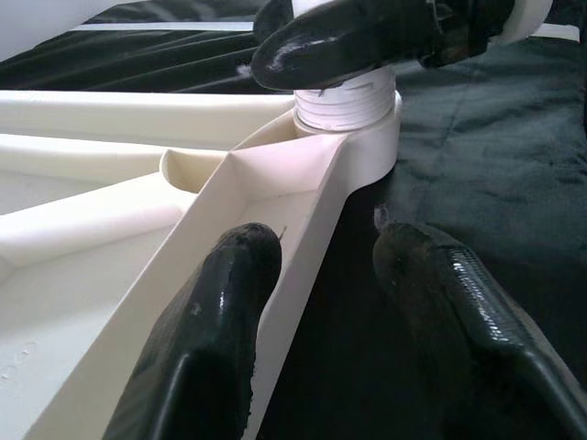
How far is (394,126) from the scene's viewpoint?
19.9cm

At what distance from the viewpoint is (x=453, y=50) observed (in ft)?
0.52

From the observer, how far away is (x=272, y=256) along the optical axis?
0.09 metres

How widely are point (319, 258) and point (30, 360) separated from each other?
14.2 centimetres

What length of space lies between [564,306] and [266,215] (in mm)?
135

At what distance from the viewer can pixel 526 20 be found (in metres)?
0.15

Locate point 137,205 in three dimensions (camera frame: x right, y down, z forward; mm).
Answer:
(-85, -8, 196)

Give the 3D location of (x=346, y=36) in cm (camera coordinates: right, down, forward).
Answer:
(1.9, -7.0, 14.0)

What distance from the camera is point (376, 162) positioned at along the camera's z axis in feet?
0.67

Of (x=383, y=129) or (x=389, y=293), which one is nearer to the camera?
(x=389, y=293)

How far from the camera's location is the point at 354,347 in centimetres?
14.8

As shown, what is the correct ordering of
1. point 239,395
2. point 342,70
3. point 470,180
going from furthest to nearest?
point 470,180
point 342,70
point 239,395

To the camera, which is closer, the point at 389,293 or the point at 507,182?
the point at 389,293

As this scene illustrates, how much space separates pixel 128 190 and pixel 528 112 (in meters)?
0.25

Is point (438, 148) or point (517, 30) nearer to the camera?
point (517, 30)

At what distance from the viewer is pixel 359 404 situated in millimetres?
133

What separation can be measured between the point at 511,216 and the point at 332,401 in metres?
0.13

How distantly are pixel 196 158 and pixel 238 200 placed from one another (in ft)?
0.10

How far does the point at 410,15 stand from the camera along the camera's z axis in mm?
141

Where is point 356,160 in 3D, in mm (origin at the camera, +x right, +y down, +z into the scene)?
(32, -32, 199)

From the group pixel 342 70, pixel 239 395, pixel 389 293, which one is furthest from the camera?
pixel 342 70

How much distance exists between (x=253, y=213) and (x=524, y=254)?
130 mm

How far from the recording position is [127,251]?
0.671ft
